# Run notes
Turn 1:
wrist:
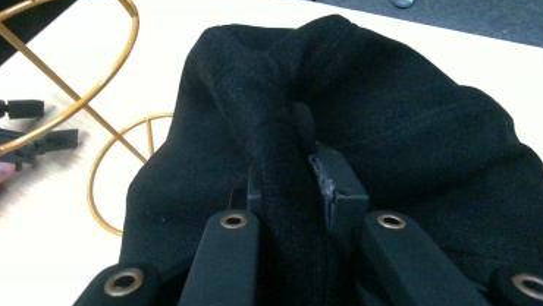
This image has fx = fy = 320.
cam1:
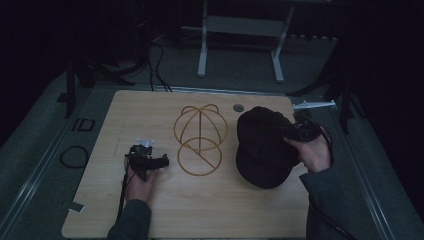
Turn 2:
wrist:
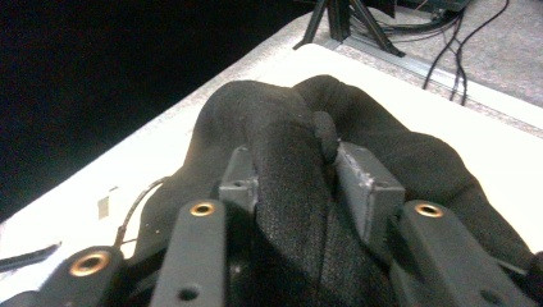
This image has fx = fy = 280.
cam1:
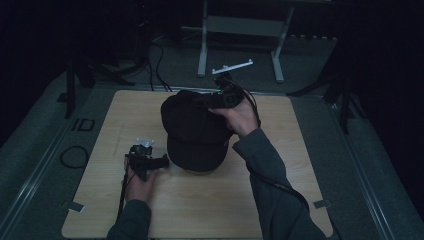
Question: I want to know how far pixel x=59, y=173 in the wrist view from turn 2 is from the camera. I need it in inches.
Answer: The camera is 47.8 in from pixel x=59, y=173 in the wrist view from turn 2.

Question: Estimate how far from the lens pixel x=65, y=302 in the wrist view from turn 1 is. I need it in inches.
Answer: Depth: 11.9 in.

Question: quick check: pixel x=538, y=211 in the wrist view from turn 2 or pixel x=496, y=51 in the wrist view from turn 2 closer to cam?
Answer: Pretty sure it's pixel x=538, y=211 in the wrist view from turn 2.

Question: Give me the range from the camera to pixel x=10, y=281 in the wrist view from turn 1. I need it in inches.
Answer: 12.6 in or so.

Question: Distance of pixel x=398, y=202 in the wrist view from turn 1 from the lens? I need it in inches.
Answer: Somewhere near 4.5 in.

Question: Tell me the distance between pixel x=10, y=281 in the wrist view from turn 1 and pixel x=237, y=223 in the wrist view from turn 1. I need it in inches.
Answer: They're about 14.9 in apart.

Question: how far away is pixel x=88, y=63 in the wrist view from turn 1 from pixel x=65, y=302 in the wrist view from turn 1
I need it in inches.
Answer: Somewhere around 13.7 in.

